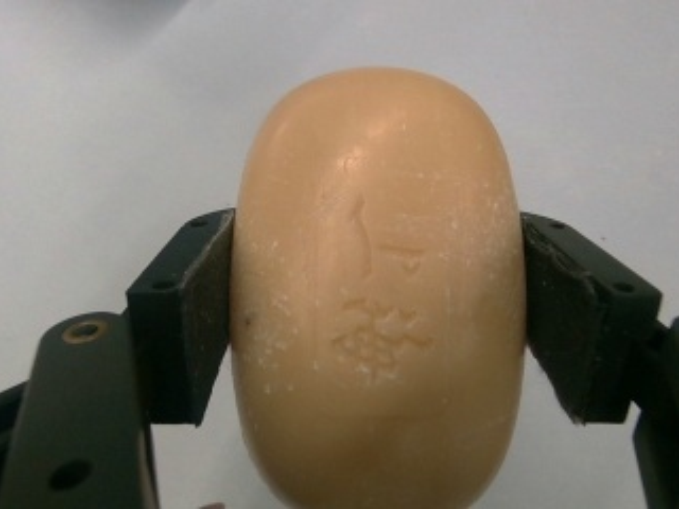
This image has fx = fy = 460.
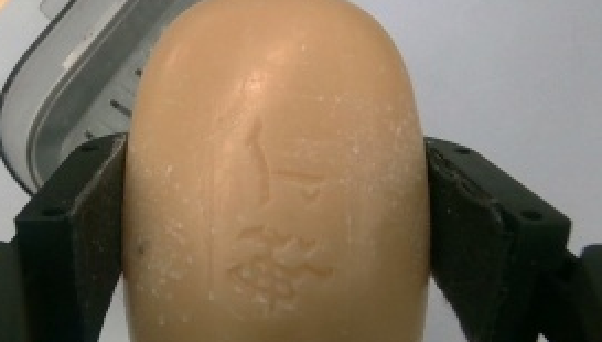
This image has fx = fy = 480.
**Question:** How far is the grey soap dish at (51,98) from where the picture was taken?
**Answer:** Close to 17.5 centimeters.

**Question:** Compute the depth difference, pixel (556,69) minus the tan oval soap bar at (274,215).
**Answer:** By about 14.9 centimeters.

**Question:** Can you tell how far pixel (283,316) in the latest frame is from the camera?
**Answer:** Roughly 7.7 centimeters.

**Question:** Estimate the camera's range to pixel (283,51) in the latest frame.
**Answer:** I'd estimate 8.8 centimeters.

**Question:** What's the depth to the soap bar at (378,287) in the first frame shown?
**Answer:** Roughly 7.9 centimeters from the viewpoint.

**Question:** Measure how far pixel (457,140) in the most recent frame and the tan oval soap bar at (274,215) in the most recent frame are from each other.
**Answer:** About 15.8 centimeters apart.

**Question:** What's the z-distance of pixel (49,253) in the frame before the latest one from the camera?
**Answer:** 18.2 centimeters from the camera.

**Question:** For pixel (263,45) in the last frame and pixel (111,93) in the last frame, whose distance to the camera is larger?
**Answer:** Pixel (111,93) in the last frame is further.

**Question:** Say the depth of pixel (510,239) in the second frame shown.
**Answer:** It's 7.7 centimeters away.

